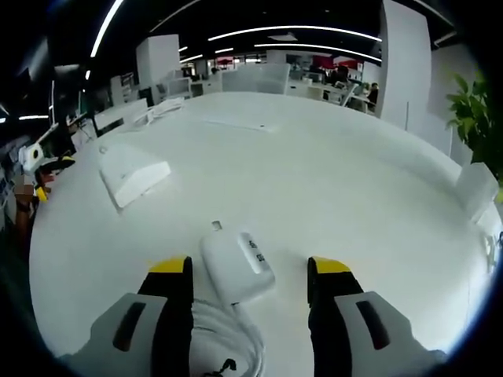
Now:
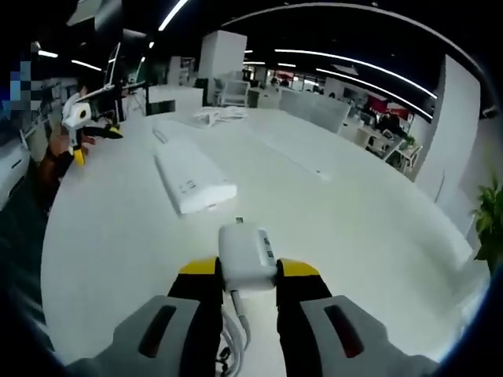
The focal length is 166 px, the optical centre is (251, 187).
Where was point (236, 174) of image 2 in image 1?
[172, 155]
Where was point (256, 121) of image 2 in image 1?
[196, 106]
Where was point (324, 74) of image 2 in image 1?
[264, 48]
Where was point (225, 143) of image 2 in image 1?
[163, 133]
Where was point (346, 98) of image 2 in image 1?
[291, 64]
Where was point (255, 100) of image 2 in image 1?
[200, 93]
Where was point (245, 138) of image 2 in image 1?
[184, 123]
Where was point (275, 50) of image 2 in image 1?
[209, 39]
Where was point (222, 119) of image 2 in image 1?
[161, 115]
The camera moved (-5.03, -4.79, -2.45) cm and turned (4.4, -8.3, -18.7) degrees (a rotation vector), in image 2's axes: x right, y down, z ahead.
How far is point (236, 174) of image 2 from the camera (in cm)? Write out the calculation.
Same point in image 1: (172, 155)
Lens distortion: too large to triangulate
Depth ≈ 31.7 cm
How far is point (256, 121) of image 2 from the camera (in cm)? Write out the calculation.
Same point in image 1: (196, 106)
Lens distortion: too large to triangulate
Depth ≈ 70.1 cm
